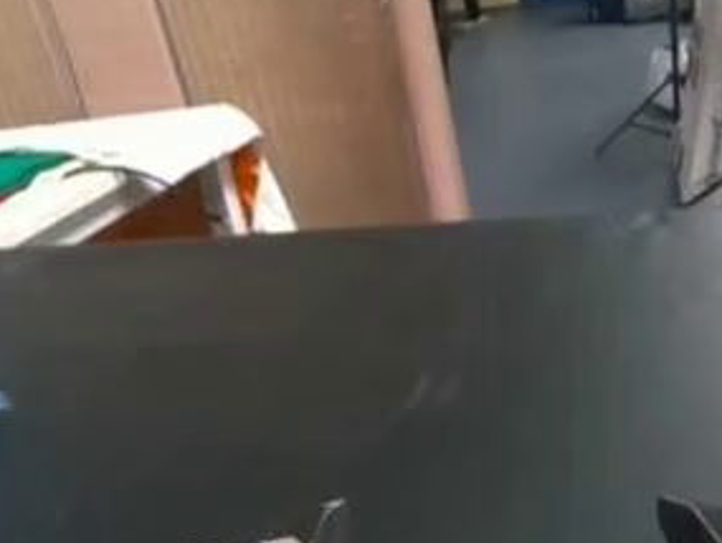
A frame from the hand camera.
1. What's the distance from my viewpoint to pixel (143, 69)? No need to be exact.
approximately 2.1 m
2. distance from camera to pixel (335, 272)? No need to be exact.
approximately 0.6 m
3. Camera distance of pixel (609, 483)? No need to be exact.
approximately 0.3 m
